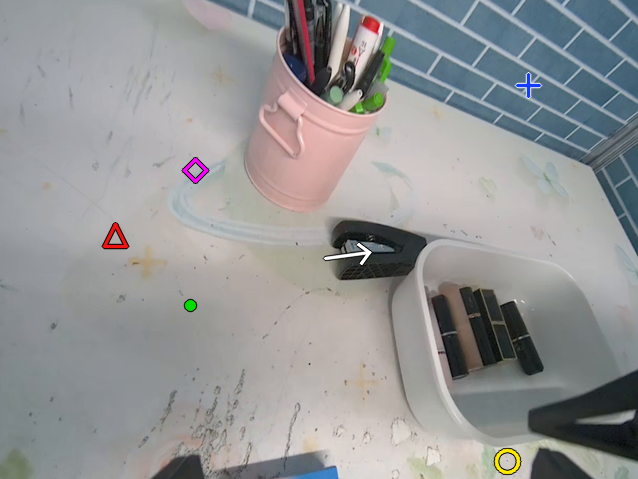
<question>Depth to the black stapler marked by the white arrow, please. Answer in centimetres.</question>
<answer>32.7 centimeters</answer>
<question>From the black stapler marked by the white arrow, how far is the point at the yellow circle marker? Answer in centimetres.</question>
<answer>22.2 centimeters</answer>
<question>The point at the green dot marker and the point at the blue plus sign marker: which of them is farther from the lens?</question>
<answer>The point at the blue plus sign marker</answer>
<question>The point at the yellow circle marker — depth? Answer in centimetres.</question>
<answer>29.6 centimeters</answer>
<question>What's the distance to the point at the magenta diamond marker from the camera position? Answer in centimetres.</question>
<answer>32.8 centimeters</answer>
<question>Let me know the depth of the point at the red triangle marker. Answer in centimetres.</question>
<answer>27.6 centimeters</answer>
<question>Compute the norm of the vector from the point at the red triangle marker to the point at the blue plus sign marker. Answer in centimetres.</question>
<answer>65.8 centimeters</answer>
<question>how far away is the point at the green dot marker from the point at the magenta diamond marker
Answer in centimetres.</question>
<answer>11.7 centimeters</answer>
